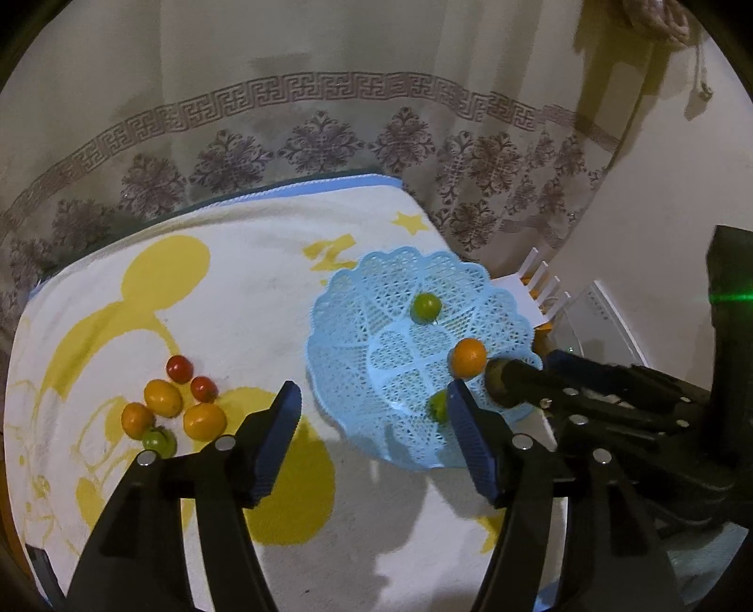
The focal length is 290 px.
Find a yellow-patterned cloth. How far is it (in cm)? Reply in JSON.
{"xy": [223, 285], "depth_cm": 31.4}
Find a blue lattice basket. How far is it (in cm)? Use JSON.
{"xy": [375, 364], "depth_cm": 27.7}
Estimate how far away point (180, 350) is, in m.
0.265
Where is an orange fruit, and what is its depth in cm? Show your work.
Location: (469, 353)
Endpoints: (468, 338), (468, 378)
Apparent size = 378 - 338 = 40 px
Physical size ≈ 3.8 cm
Depth = focal length · physical size / apparent size = 290 · 3.8 / 40 = 27.6 cm
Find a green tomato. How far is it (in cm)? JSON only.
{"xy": [160, 440], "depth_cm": 19.3}
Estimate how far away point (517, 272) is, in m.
0.982
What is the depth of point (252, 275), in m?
0.323
